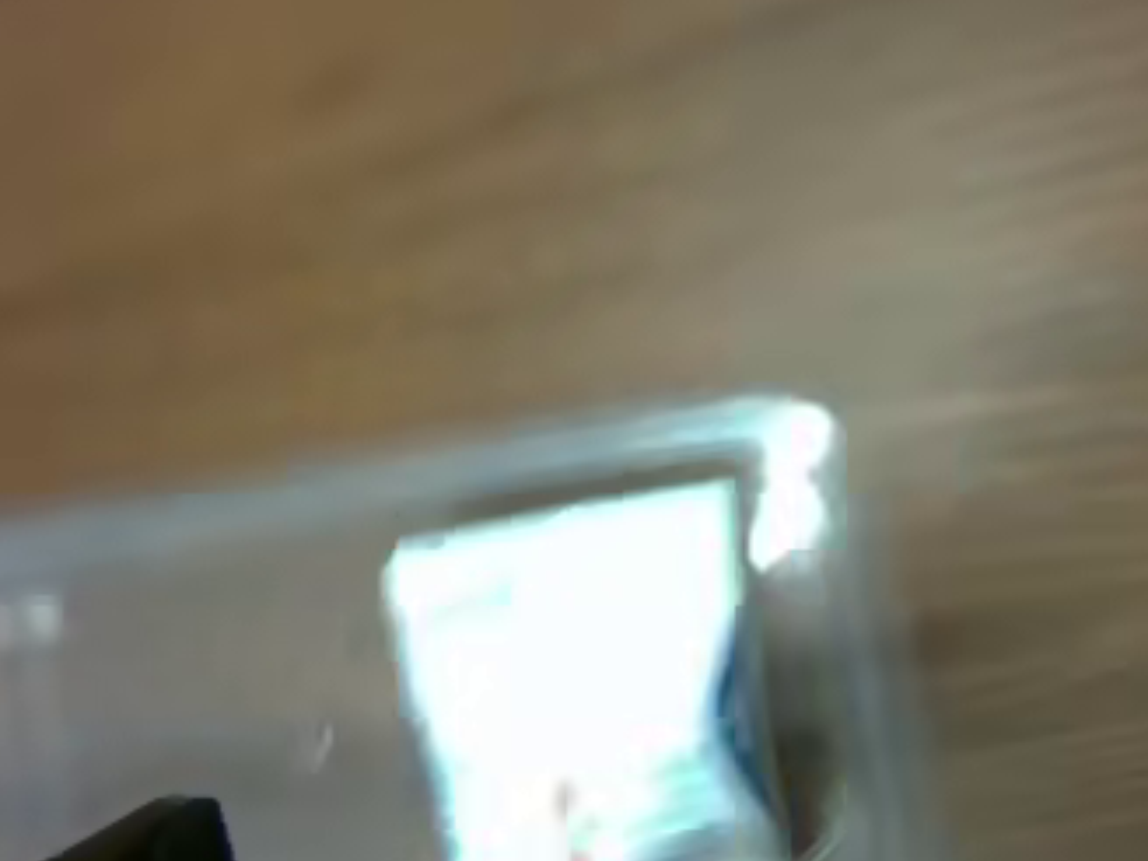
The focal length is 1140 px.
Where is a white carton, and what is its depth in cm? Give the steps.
Pixel: (600, 736)
Edge pixels: (430, 777), (748, 729)
Size in the image = sqrt((748 - 430)**2 + (777 - 729)**2) = 322 px
Actual size ~ 7.3 cm
Distance from the camera = focal length * actual size / size in the image = 1140 * 7.3 / 322 = 25.8 cm
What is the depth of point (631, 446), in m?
0.30
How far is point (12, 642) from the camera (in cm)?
32.4
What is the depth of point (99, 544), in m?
0.32
